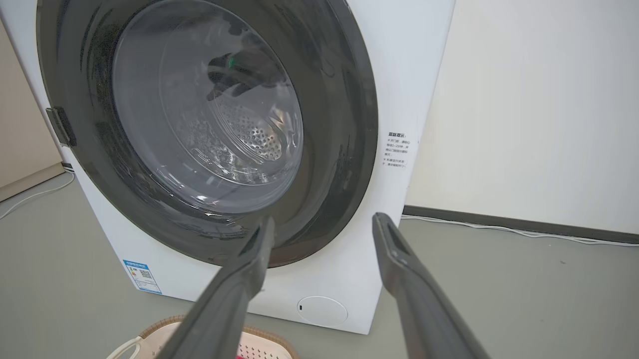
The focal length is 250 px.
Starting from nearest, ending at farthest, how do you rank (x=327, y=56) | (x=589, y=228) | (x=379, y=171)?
(x=327, y=56) → (x=379, y=171) → (x=589, y=228)

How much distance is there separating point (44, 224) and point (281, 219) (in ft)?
3.403

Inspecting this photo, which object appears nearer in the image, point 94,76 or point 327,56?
point 327,56

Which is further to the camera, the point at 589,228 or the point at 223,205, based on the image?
the point at 589,228

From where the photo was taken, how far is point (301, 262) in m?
0.450

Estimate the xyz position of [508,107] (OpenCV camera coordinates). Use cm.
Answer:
(49.2, -18.8, 62.9)

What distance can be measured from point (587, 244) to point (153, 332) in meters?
1.209

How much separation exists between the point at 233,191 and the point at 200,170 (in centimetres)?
6.8

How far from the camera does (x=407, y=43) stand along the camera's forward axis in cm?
25.1

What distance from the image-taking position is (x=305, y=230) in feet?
1.151

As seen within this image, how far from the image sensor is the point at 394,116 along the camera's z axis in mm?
292

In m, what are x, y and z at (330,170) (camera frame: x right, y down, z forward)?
(0.015, -0.012, 0.297)

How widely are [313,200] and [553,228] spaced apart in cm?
89.9

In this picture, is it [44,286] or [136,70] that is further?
[44,286]

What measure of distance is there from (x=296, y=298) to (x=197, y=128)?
1.250ft

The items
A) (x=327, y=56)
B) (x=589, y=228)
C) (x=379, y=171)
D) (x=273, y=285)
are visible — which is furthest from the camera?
(x=589, y=228)

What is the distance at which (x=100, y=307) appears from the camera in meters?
0.590

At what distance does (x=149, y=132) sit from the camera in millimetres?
397

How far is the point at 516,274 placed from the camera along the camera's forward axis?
67.9cm

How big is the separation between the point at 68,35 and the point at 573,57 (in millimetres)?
938

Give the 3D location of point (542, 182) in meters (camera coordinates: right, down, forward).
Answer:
(0.659, 0.006, 0.713)

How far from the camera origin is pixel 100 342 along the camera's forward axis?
522mm

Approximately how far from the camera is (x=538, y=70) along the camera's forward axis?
0.570 meters
